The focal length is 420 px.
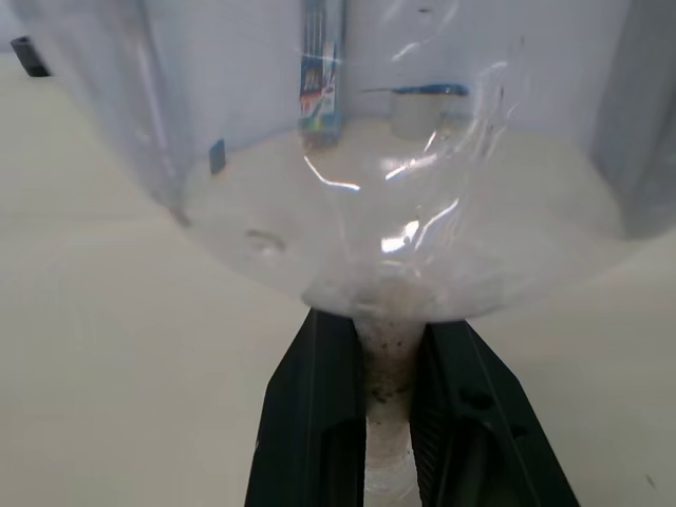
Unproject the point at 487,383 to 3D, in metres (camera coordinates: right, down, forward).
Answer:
(0.024, 0.020, 0.065)

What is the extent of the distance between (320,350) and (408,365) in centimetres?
1.7

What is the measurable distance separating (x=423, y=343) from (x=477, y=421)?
0.048 feet

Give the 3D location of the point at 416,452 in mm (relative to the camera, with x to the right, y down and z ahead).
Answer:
(15, 37, 76)

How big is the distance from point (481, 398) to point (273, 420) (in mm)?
31

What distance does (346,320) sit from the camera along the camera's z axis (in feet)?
0.237

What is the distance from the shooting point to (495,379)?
2.61 inches

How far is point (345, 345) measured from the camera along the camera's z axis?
0.067 meters

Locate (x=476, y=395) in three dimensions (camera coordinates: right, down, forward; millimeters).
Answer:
(22, 22, 63)

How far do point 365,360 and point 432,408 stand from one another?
0.52 inches

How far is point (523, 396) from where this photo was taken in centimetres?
6.6

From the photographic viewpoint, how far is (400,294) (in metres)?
0.086

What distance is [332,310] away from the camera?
7.6 centimetres

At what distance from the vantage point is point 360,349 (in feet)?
0.227

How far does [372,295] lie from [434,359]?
0.071 ft

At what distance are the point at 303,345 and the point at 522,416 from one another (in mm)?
35

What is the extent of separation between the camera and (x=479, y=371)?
0.066 metres

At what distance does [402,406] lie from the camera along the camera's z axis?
7.7 cm
